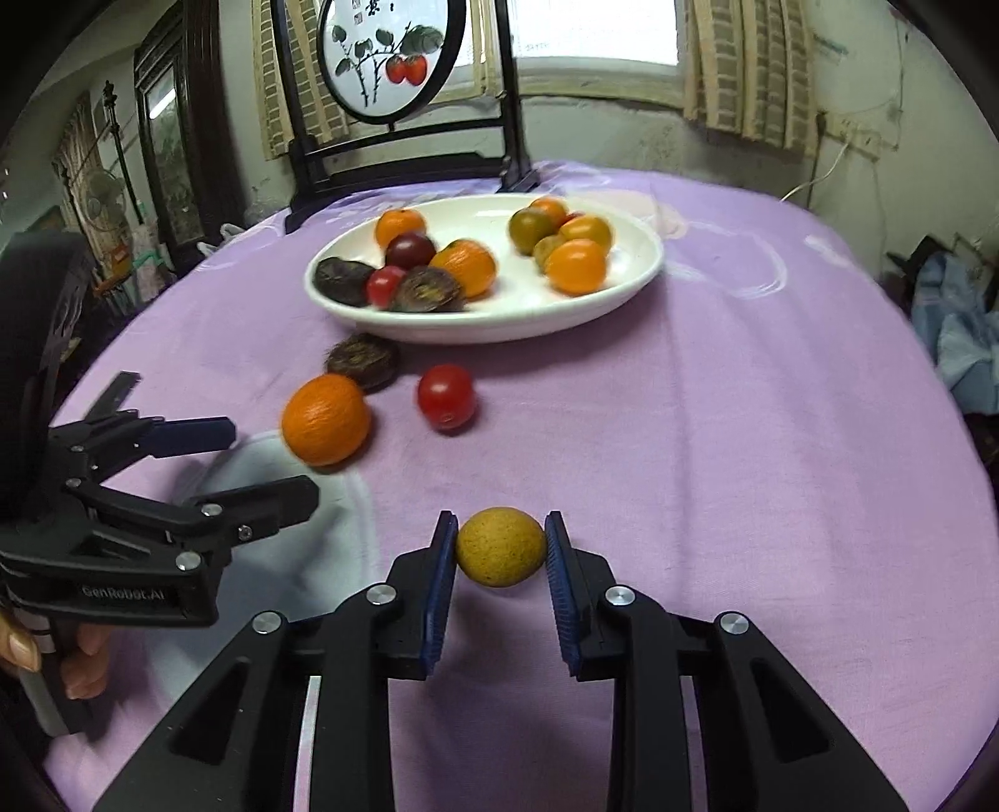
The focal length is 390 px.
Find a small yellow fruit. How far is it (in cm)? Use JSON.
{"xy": [499, 547], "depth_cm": 10.4}
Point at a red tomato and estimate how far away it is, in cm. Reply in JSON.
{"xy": [445, 396], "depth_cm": 16.6}
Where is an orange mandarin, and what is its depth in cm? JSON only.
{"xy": [325, 420], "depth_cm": 15.4}
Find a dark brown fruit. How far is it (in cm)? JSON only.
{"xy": [361, 361], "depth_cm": 19.1}
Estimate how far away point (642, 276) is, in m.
0.190
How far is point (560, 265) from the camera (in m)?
0.216
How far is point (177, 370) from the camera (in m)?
0.250
